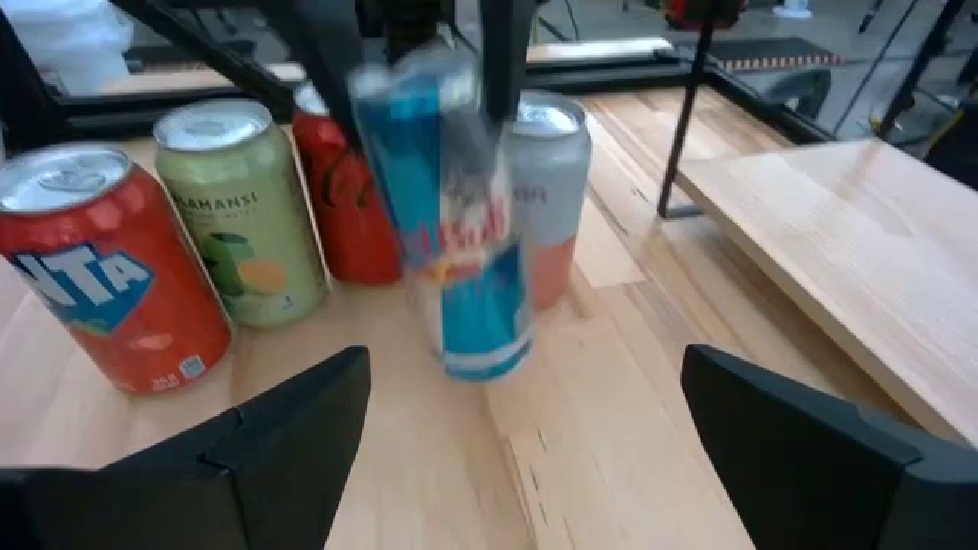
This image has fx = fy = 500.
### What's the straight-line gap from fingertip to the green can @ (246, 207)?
About 7.8 inches.

